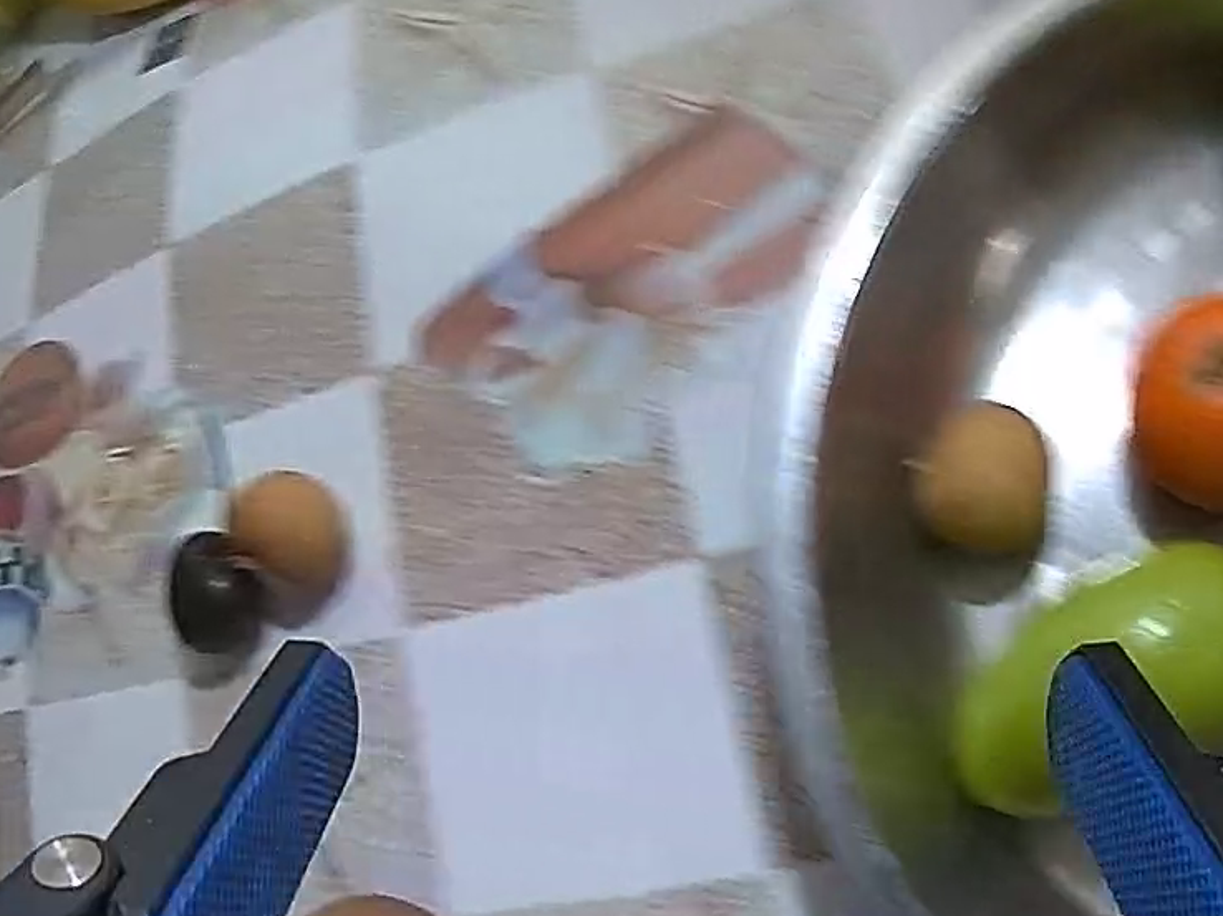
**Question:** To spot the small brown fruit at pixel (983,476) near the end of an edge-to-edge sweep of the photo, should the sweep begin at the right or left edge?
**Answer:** left

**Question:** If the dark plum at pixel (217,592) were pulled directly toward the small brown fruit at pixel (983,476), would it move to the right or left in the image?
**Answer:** right

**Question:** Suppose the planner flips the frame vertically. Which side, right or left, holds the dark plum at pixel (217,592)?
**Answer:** left

